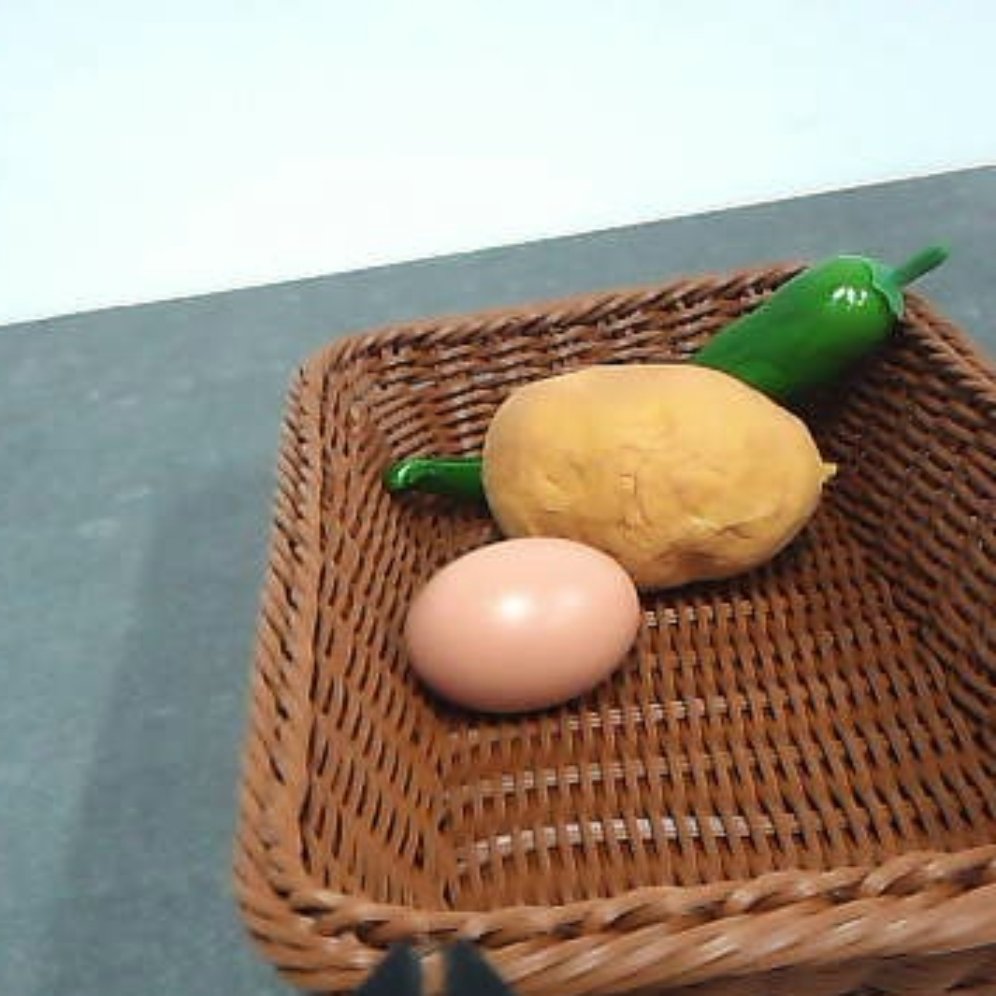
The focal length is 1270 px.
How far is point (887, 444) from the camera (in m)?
0.38
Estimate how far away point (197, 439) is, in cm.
54.1
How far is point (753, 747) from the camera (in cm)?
31.1
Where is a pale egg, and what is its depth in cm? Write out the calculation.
Pixel: (523, 621)
Opposite edges: (411, 652), (637, 595)
Size in pixels = sqrt((637 - 411)^2 + (652 - 595)^2) = 233 px
Real size ≈ 5.9 cm
Distance from the camera = focal length * real size / size in pixels = 1270 * 5.9 / 233 = 32.2 cm
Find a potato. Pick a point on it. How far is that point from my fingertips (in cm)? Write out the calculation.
Where the fingertips would meet: pixel (444, 981), depth ≈ 12.3 cm
Potato: pixel (655, 467), depth ≈ 33.3 cm
Ahead = object depth - fingertip depth = 33.3 - 12.3 = 21.0 cm
Right of the fingertips ≈ 5.7 cm
Down from the fingertips ≈ -8.4 cm
Distance = sqrt(ahead^2 + right^2 + down^2) = sqrt(21.0^2 + 5.7^2 + (-8.4)^2) = 23.3 cm
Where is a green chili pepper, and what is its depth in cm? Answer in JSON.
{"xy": [795, 326], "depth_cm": 38.1}
